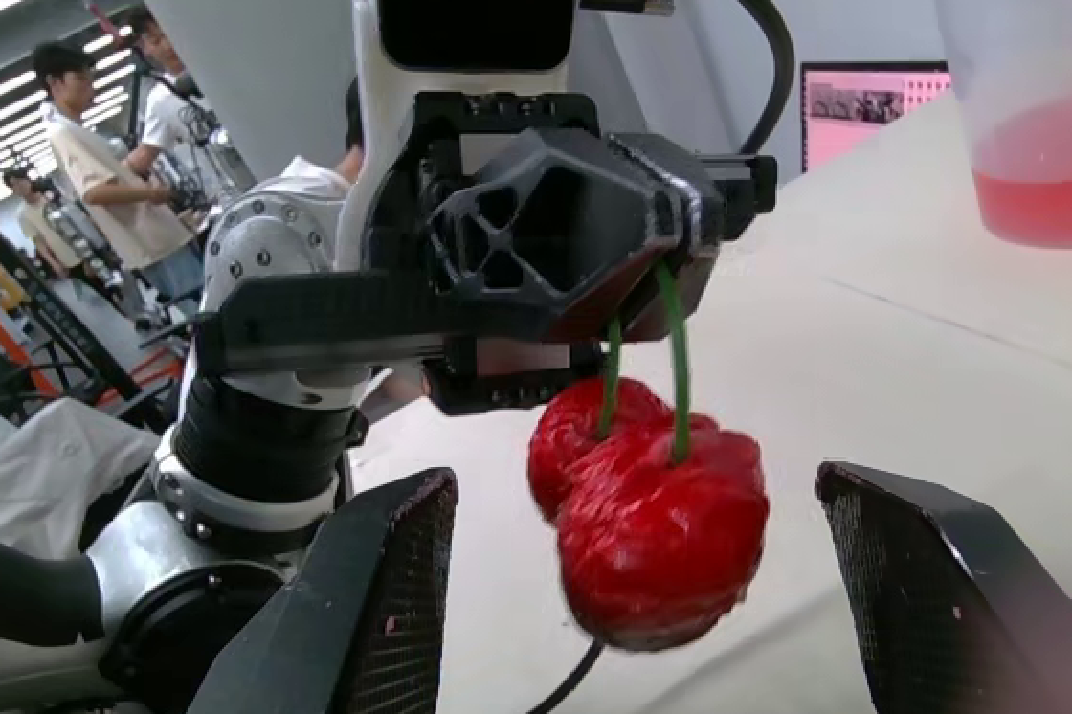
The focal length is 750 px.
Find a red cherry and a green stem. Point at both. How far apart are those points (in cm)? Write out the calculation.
Red cherry: at (659, 535), depth: about 8.0 cm
Green stem: at (684, 420), depth: about 9.2 cm
Offset in the image plane: about 1.3 cm
Depth offset = 9.2 - 8.0 = 1.2 cm
Distance = sqrt(offset in the image plane^2 + depth offset^2) = sqrt(1.3^2 + 1.2^2) = 1.8 cm
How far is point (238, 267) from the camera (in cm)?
23.5
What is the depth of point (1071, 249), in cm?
44.6
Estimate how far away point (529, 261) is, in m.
0.100
